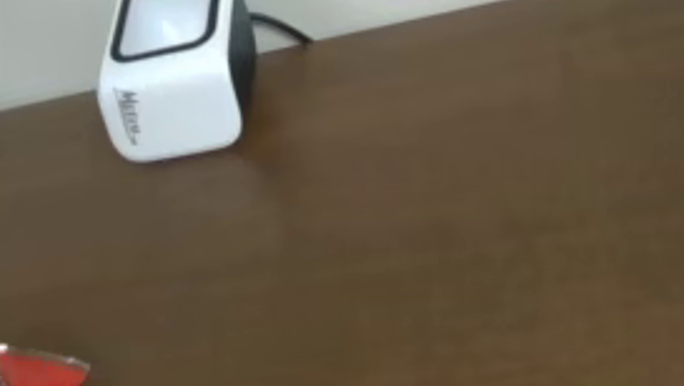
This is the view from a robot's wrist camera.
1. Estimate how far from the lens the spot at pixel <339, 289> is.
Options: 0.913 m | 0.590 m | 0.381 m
0.381 m
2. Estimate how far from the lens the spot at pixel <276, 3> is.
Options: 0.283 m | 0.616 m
0.616 m
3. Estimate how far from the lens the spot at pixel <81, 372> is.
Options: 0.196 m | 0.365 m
0.365 m
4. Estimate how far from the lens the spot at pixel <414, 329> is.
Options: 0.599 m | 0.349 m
0.349 m
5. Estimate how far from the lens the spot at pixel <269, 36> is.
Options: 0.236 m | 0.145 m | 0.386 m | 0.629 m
0.629 m
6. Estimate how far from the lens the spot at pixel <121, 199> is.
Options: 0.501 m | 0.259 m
0.501 m
